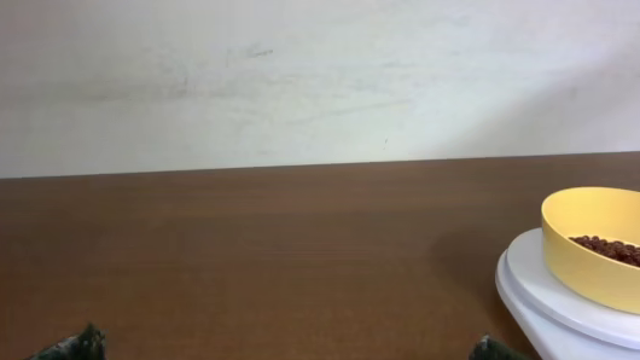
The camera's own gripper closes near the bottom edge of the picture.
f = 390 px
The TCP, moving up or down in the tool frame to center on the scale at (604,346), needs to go 5 in down.
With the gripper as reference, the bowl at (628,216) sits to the right.
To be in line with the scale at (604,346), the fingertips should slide 8 in to the right.
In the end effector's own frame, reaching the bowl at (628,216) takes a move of 11 in to the right, 3 in down and 9 in forward.
